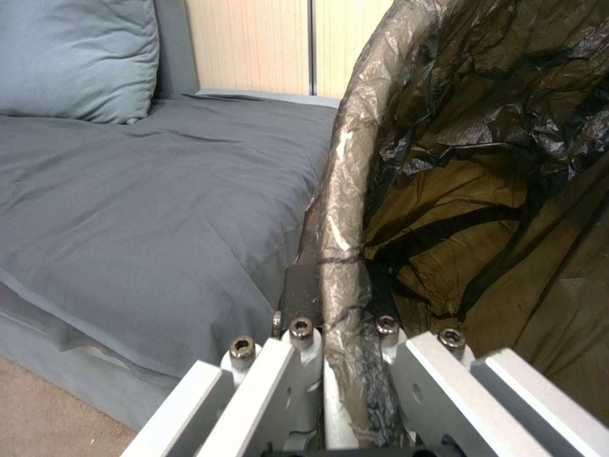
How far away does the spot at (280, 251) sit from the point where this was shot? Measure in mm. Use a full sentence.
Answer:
The spot at (280, 251) sits 484 millimetres from the camera.
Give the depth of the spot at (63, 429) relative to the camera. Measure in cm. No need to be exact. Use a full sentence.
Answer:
The spot at (63, 429) has a depth from the camera of 58 centimetres.
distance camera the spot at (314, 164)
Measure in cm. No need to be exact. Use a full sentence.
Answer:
Relative to the camera, the spot at (314, 164) sits at a depth of 64 centimetres.
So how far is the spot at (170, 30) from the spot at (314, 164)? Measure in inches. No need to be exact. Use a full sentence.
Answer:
A straight line from the spot at (170, 30) to the spot at (314, 164) would be 27 inches long.
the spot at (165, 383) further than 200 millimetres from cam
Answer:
Yes.
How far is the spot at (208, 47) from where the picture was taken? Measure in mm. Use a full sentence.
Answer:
The spot at (208, 47) lies at roughly 1078 millimetres from the camera.
